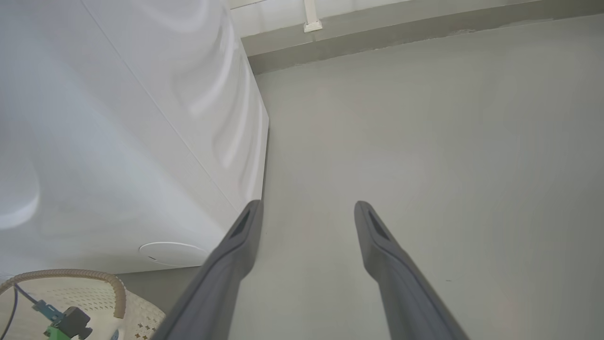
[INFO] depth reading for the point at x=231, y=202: 365 mm.
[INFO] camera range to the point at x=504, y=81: 597 mm.
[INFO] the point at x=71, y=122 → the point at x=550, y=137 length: 755 mm.
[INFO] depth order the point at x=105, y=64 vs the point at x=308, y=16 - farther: The point at x=308, y=16.
